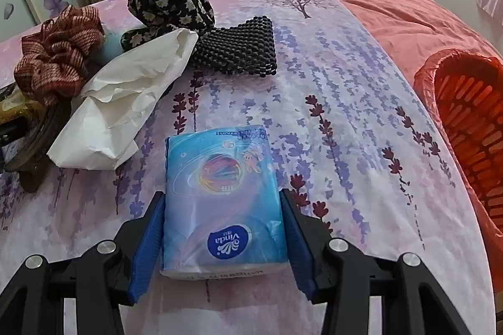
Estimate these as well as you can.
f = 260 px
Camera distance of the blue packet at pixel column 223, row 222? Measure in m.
0.097 metres
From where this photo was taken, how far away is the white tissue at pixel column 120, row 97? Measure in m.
0.132 metres
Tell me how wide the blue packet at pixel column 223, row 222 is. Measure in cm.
4.7 centimetres
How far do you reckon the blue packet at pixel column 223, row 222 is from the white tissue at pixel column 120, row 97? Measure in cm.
8.5 centimetres
